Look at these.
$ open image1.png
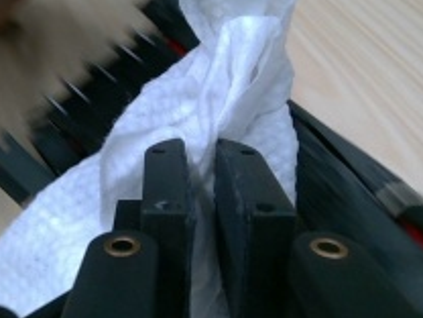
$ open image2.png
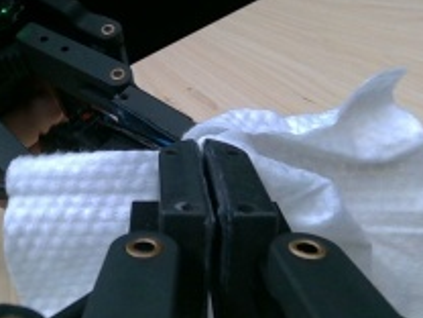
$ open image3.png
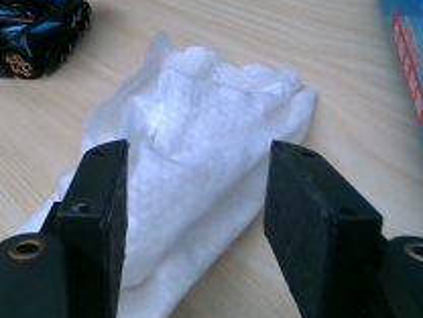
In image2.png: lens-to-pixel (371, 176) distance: 13 cm
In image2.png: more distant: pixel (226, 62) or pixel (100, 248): Pixel (226, 62)
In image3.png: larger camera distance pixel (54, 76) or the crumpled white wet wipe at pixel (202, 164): Pixel (54, 76)
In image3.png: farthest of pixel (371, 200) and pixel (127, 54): Pixel (127, 54)
